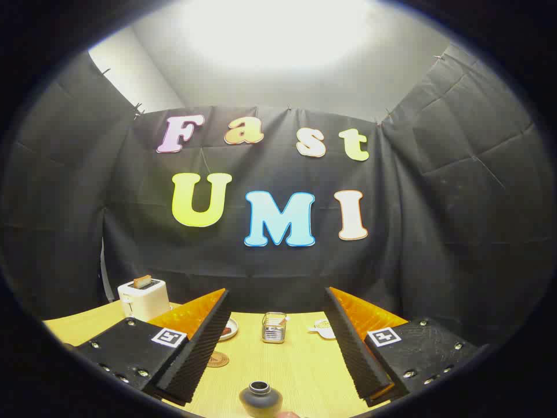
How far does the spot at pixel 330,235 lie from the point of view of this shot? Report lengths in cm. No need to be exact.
Around 86 cm.

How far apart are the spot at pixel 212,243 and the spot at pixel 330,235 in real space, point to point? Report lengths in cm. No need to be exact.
Around 56 cm.

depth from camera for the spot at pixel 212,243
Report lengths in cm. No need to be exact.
Around 84 cm.

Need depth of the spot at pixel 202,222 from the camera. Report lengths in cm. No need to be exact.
Around 87 cm.

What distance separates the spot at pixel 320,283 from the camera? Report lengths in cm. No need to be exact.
Around 80 cm.

